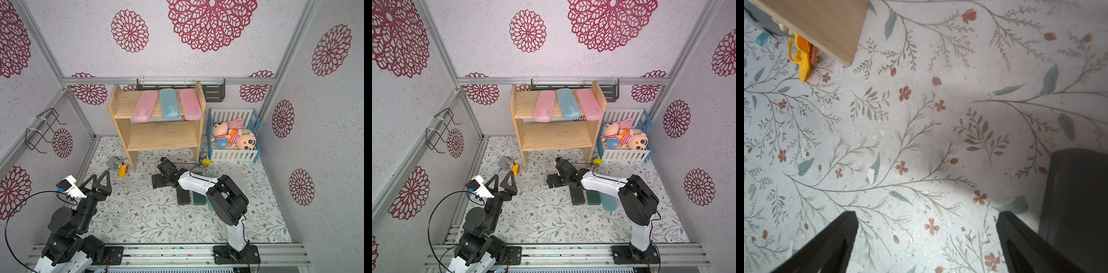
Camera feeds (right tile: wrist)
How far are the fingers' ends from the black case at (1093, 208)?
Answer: About 112 mm.
